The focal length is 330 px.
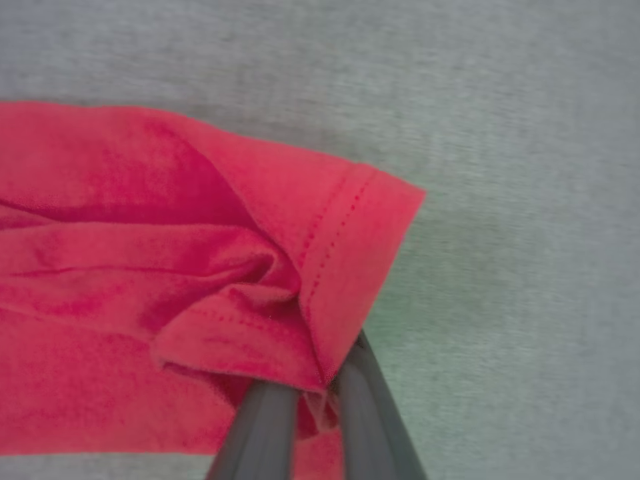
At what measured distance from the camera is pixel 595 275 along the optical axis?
150mm

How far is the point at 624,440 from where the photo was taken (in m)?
0.157

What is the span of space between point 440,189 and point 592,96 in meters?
0.088

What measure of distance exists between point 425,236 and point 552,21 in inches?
4.56

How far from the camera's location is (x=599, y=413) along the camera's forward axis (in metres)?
0.154

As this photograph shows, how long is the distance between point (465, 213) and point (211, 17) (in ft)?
0.415

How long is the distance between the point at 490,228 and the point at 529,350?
0.193 ft

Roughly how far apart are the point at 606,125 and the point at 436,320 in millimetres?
121

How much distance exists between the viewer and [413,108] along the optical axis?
0.132m

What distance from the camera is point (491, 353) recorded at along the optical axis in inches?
5.73

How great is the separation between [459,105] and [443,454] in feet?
0.496

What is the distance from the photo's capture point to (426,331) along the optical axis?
0.462 feet

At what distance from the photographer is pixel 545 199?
0.477 ft

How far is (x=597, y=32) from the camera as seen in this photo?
5.88 inches

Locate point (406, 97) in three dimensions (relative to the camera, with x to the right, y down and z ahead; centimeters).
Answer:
(3.5, -5.7, 13.2)

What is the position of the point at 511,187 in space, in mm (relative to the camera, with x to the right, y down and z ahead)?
(83, -23, 143)

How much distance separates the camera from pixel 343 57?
0.126 metres

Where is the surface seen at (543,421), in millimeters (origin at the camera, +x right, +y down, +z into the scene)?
(104, 84, 150)
